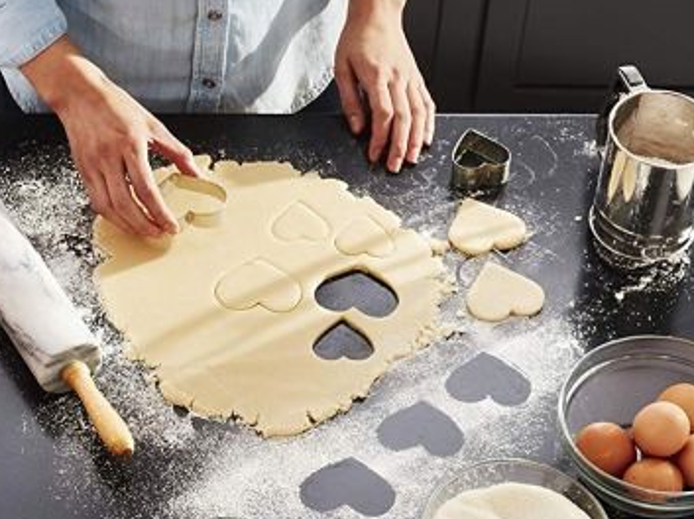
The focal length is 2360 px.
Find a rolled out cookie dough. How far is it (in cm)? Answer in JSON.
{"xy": [264, 295], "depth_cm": 200.0}
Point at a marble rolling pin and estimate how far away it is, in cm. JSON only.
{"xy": [12, 280], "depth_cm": 194.5}
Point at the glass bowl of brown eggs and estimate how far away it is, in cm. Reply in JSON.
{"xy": [663, 425], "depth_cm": 182.1}
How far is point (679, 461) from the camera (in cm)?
183.0
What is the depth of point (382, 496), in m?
1.843
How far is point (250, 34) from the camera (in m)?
2.188
